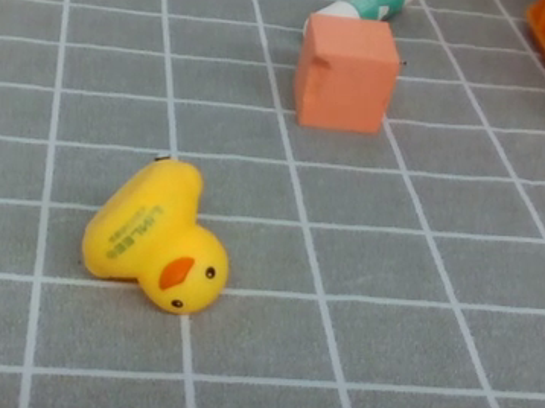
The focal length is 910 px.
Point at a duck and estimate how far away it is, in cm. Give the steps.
Position in the image: (154, 247)
Endpoints: (107, 202), (228, 263)
Size in the image = √((228 - 107)² + (263 - 202)²) = 136 px
Physical size ≈ 4.6 cm
Distance from the camera = focal length · physical size / size in the image = 910 · 4.6 / 136 = 30.8 cm
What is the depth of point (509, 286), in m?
0.342
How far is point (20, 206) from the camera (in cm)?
34.1
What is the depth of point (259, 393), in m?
0.286
